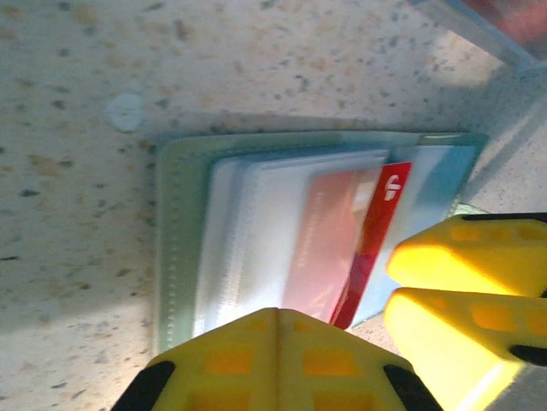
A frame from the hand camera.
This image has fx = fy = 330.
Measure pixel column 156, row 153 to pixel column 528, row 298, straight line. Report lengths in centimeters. 11.3 centimetres
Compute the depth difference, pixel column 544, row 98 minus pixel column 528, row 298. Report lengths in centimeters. 9.9 centimetres
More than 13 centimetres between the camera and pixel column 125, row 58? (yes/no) no
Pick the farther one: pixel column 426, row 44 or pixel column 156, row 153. pixel column 426, row 44
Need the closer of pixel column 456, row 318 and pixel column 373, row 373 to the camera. pixel column 373, row 373
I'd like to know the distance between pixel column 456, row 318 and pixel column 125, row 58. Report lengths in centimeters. 10.8 centimetres
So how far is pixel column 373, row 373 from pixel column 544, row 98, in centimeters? 22.2 centimetres
